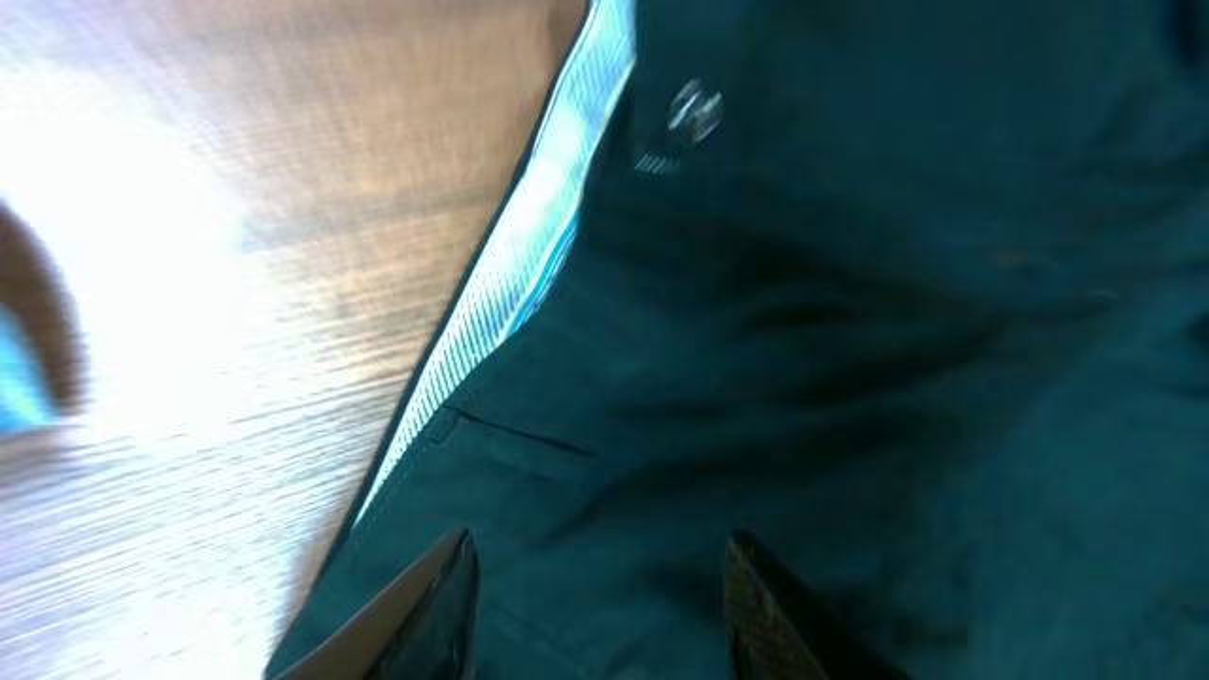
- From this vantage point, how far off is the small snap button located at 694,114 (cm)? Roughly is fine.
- 19 cm
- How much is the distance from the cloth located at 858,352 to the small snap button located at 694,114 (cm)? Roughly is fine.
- 10 cm
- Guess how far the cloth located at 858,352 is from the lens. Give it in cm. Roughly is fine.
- 22 cm
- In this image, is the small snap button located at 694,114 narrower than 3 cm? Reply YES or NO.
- YES
